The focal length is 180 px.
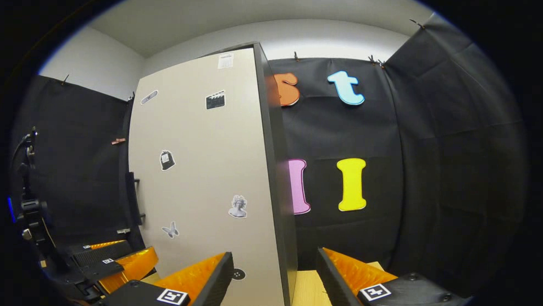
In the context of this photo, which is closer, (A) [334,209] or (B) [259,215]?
(B) [259,215]

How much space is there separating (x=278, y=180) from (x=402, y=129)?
0.570m

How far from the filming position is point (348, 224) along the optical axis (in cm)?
55.9

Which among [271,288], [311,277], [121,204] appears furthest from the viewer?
[121,204]

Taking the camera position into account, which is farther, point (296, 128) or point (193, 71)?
point (296, 128)

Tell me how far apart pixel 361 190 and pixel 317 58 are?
65.7 centimetres

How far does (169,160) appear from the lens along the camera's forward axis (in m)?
0.309

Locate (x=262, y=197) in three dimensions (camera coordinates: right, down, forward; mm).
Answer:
(-14, 86, 289)

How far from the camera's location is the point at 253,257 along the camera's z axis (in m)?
0.274

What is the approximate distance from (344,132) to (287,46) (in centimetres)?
56.6

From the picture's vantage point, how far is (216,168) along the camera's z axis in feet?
0.958

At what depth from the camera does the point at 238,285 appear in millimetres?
270

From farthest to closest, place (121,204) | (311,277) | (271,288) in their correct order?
(121,204)
(311,277)
(271,288)

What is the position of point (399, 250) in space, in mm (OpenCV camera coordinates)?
(521, 416, 462)

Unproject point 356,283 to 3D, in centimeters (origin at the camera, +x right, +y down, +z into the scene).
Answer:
(5.1, 8.2, 6.6)

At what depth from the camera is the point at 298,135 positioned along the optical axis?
2.110 ft

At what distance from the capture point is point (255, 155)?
11.68 inches

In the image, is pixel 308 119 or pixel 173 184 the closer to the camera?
pixel 173 184

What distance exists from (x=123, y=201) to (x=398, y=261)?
1.268m

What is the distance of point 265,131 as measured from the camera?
30.3cm

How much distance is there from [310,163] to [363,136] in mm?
237

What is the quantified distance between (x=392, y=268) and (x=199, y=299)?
82.0cm

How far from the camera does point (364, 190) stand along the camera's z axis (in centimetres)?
56.8
